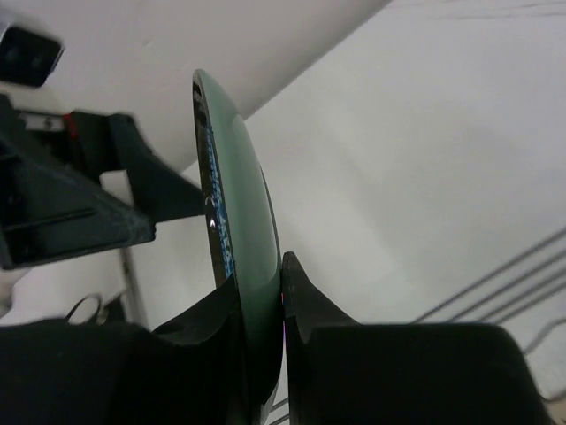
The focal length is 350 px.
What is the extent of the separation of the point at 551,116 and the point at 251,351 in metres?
0.422

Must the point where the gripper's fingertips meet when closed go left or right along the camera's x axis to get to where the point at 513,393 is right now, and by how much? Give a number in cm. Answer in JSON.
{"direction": "right", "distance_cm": 2.5}

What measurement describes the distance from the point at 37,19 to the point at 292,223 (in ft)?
1.294

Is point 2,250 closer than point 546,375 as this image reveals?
Yes

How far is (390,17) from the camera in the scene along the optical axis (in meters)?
0.523

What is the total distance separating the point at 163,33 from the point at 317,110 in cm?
24.0

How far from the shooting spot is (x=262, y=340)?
97 millimetres

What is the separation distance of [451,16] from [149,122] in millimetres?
474

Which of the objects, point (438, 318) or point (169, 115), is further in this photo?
point (169, 115)

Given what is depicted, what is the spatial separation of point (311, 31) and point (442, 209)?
0.372m

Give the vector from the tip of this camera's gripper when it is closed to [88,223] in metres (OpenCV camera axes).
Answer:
(-0.107, -0.014, 0.051)

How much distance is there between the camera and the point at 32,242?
20.1 centimetres

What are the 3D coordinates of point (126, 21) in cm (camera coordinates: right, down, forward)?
(-20.7, -25.3, 45.3)

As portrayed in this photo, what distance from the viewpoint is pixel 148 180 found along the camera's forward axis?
0.947 feet

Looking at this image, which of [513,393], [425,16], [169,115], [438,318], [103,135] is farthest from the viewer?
[169,115]

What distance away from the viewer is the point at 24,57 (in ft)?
0.762

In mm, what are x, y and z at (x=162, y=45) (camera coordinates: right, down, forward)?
(-174, -240, 492)

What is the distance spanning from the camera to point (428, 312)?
1.142ft

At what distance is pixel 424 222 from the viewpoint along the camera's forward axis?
0.383 metres

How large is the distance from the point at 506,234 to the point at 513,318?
0.266 feet

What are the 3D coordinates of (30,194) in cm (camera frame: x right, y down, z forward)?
(-14.6, -1.2, 19.9)

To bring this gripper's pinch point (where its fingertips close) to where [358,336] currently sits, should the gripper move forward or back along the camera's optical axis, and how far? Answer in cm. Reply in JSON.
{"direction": "back", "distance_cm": 11.6}

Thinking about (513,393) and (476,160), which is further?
(476,160)

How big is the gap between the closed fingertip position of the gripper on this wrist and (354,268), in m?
0.268

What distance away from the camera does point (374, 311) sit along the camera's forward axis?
37.2cm

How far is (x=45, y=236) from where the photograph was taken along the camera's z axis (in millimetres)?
202

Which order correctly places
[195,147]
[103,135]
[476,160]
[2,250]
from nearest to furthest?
[2,250] < [103,135] < [476,160] < [195,147]
